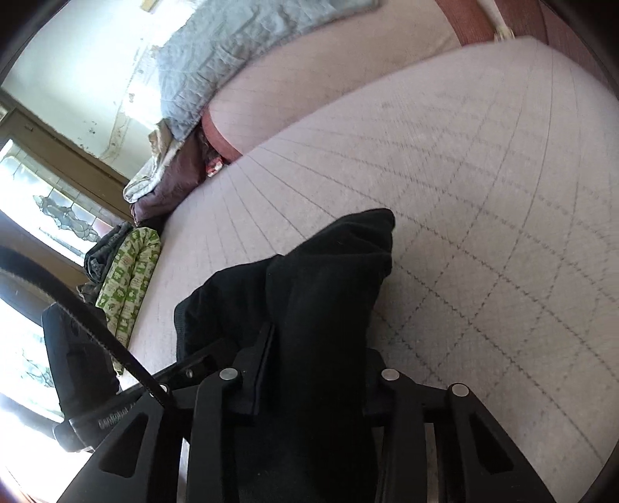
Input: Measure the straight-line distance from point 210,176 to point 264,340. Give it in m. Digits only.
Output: 0.698
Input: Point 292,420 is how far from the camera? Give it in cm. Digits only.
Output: 7.7
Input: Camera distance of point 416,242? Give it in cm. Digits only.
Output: 15.5
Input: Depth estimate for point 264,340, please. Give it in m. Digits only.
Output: 0.100
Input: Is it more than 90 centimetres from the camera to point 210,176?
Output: no
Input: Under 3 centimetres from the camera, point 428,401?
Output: no
